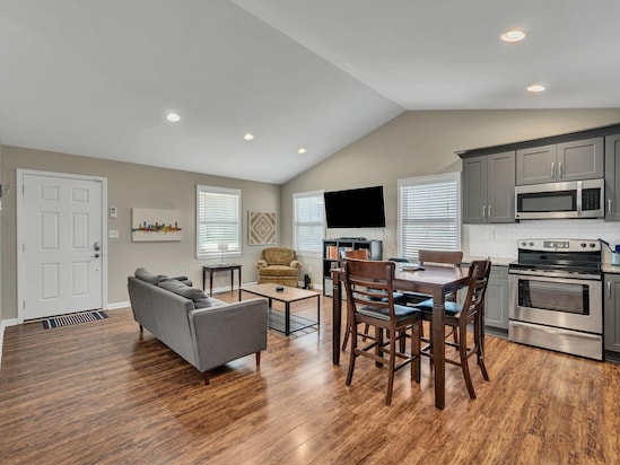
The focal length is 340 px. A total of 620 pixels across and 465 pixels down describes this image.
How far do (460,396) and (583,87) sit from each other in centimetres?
301

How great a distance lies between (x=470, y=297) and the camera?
101 inches

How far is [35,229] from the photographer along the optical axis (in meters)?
4.48

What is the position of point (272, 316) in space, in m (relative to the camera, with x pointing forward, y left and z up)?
(4.72, 0.53, -1.18)

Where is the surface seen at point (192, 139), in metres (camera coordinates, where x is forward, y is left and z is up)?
(5.04, 1.78, 1.40)

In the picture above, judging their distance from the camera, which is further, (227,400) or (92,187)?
(92,187)

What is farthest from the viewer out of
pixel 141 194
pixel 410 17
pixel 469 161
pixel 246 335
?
pixel 141 194

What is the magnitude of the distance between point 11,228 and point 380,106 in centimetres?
538

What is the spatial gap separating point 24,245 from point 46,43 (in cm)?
282

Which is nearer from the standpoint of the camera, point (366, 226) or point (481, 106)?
point (481, 106)

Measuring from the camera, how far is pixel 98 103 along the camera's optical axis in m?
3.86

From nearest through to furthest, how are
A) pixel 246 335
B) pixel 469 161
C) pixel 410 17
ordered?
pixel 410 17, pixel 246 335, pixel 469 161

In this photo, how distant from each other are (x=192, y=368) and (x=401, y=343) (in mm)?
2010

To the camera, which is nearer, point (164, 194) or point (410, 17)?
point (410, 17)

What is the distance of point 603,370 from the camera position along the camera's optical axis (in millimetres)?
3154

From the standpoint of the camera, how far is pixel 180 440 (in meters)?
2.06

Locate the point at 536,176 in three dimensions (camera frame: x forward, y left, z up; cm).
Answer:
(395, -258, 64)

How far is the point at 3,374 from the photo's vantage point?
290 centimetres

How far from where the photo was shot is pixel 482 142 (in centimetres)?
465

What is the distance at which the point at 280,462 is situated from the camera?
6.19ft

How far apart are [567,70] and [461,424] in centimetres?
293

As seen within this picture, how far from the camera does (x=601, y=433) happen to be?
2205mm

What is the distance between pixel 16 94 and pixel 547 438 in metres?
5.53
